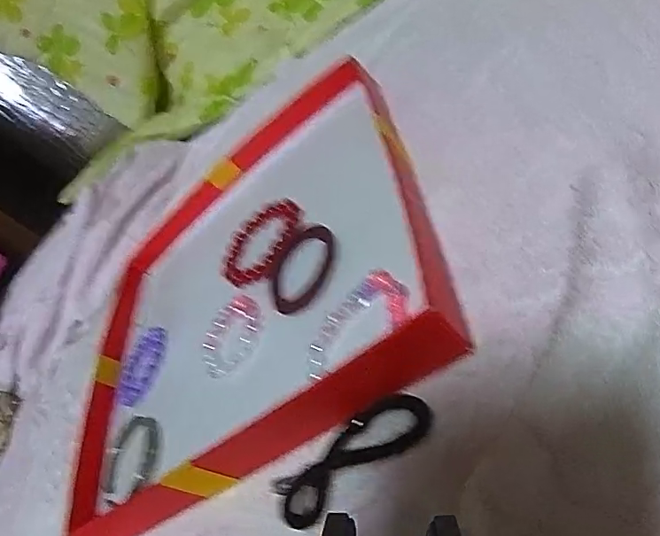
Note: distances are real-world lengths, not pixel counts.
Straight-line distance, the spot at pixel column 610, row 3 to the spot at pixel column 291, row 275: 9.9 inches.
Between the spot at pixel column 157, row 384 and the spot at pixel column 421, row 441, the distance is 8.6 inches.
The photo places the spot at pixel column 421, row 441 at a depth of 7.1 inches.
